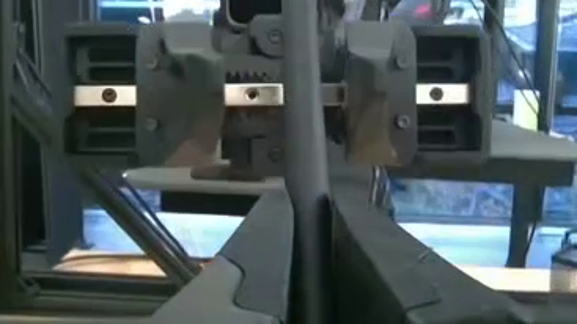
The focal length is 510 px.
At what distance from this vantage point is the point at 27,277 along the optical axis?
1.765 ft

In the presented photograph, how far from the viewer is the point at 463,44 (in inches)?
7.41

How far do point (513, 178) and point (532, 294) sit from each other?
282 millimetres

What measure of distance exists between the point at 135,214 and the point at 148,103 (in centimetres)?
33.9

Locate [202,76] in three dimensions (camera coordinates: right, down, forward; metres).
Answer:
(-0.031, -0.031, 0.180)

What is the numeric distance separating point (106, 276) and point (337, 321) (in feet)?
1.764

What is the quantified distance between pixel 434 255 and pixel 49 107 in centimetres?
49.7

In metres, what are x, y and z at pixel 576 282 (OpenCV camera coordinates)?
(0.251, 0.104, 0.467)

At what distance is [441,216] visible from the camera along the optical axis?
337.8 centimetres

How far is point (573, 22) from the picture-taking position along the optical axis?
10.673ft

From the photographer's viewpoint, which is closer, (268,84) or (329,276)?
(329,276)

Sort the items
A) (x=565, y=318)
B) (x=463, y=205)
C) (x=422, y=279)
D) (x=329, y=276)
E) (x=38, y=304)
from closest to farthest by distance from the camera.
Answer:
(x=565, y=318), (x=422, y=279), (x=329, y=276), (x=38, y=304), (x=463, y=205)

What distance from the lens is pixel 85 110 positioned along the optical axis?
0.186 m

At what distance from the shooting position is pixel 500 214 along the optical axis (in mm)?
3339

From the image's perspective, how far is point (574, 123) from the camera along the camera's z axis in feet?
11.111

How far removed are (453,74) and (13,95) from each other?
432 millimetres

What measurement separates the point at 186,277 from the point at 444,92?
1.265 feet

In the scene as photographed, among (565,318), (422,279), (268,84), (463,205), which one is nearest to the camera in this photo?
(565,318)

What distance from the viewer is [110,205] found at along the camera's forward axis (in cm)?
49.2

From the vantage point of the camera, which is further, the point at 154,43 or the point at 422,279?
the point at 154,43

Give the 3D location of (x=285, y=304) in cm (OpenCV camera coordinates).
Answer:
(0.0, 1.7, 6.4)

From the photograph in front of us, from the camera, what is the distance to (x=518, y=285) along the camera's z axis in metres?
0.626
